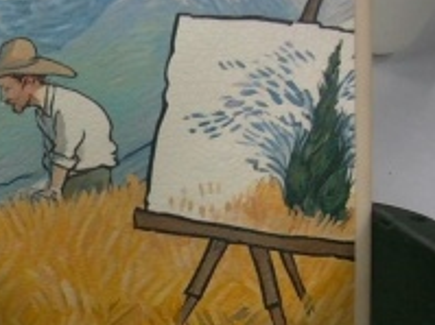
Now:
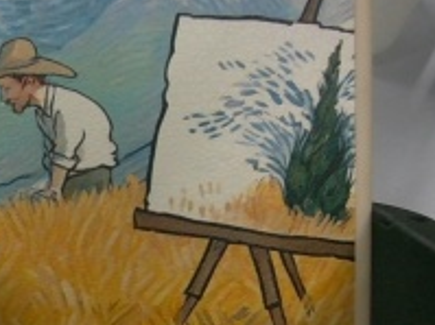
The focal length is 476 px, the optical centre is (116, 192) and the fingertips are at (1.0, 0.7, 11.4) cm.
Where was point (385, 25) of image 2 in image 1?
[405, 25]
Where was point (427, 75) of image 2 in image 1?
out of view
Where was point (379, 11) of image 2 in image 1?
[384, 11]
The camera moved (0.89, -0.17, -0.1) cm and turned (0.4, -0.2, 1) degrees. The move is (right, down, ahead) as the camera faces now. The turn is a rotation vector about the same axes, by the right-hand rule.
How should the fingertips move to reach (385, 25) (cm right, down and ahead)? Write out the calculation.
In image 1: (405, 25)
Lens distortion: small
Corrected for the turn = (405, 25) rotated by (-0.4, 0.2, -1) degrees = (404, 23)
Shift in x = 404 − 385 = 19 px
Pixels from centre = 404 − 116 = 288 px
Depth = (focal length × move right − pixels from centre × move ahead) / shift = (476 × 0.89 − 288 × (-0.1)) / 19 = (423.64 − (-28.8)) / 19 = 452.44 / 19 = 23.8 cm
Right of the camera ≈ 13.6 cm
Down from the camera ≈ -8.5 cm
From the fingertips = (right, down, depth) − fingertips = (13.6, -8.5, 23.8) − (1.0, 0.7, 11.4) = (12.6, -9.2, 12.4) cm
If I closed now, would that point be between the fingertips? no
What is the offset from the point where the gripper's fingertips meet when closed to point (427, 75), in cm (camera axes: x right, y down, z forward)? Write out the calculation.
In image 1: out of view, so can't triangulate
Depth by eye ≈ 24.6 cm
Right of the camera ≈ 16.3 cm
Down from the camera ≈ -6.1 cm
From the fingertips = (right, down, depth) − fingertips = (16.3, -6.1, 24.6) − (1.0, 0.7, 11.4) = (15.3, -6.8, 13.2) cm
If I closed now, would that point be between the fingertips? no
